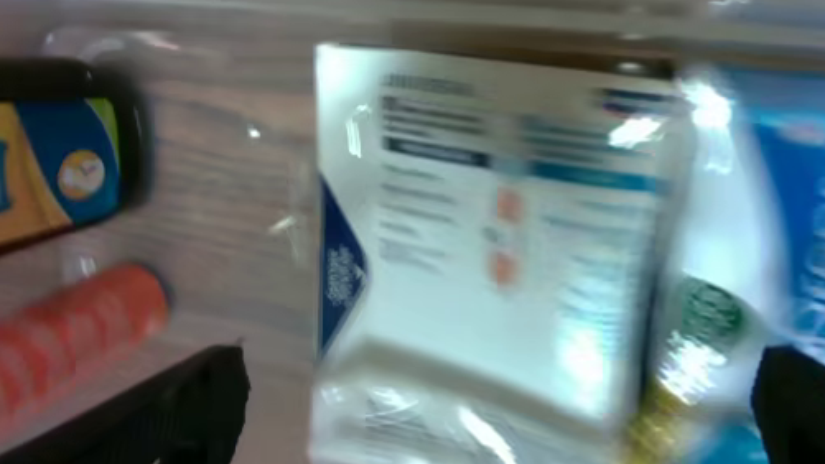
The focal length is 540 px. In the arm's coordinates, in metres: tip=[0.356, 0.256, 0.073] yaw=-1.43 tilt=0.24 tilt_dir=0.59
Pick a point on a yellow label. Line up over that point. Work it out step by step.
Yellow label: pixel (30, 167)
Where the gripper would land: (506, 302)
Error right in the picture ≈ -0.135 m
Error up in the picture ≈ 0.026 m
Picture right, in the arm's axes = (cos(yaw), sin(yaw)) = (cos(-1.43), sin(-1.43)) = (0.140, -0.990)
Picture up, in the arm's axes = (-sin(yaw), cos(yaw)) = (0.990, 0.140)
Move = error right × picture right + error up × picture up = -0.135 × (0.140, -0.990) + 0.026 × (0.990, 0.140) = (0.007, 0.137) m
Target = tip + move = (0.356, 0.256) + (0.007, 0.137) = (0.363, 0.393) m
Length of the move = √(0.007² + 0.137²) = 0.137 m
Already lined up (within 0.02 m)? 0.137 ≥ 0.02, so no
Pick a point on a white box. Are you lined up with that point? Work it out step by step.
White box: pixel (498, 249)
Where the gripper would land: (506, 302)
Error right in the picture ≈ -0.002 m
Error up in the picture ≈ 0.013 m
Picture right, in the arm's axes = (cos(yaw), sin(yaw)) = (cos(-1.43), sin(-1.43)) = (0.140, -0.990)
Picture up, in the arm's axes = (-sin(yaw), cos(yaw)) = (0.990, 0.140)
Move = error right × picture right + error up × picture up = -0.002 × (0.140, -0.990) + 0.013 × (0.990, 0.140) = (0.013, 0.004) m
Target = tip + move = (0.356, 0.256) + (0.013, 0.004) = (0.369, 0.260) m
Length of the move = √(0.013² + 0.004²) = 0.014 m
Lined up (within 0.02 m)? 0.014 < 0.02, so yes
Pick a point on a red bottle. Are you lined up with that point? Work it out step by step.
Red bottle: pixel (69, 339)
Where the gripper would land: (506, 302)
Error right in the picture ≈ -0.130 m
Error up in the picture ≈ -0.025 m
Picture right, in the arm's axes = (cos(yaw), sin(yaw)) = (cos(-1.43), sin(-1.43)) = (0.140, -0.990)
Picture up, in the arm's axes = (-sin(yaw), cos(yaw)) = (0.990, 0.140)
Move = error right × picture right + error up × picture up = -0.130 × (0.140, -0.990) + (-0.025) × (0.990, 0.140) = (-0.043, 0.125) m
Target = tip + move = (0.356, 0.256) + (-0.043, 0.125) = (0.313, 0.381) m
Length of the move = √((-0.043)² + 0.125²) = 0.132 m
Lined up (within 0.02 m)? 0.132 ≥ 0.02, so no
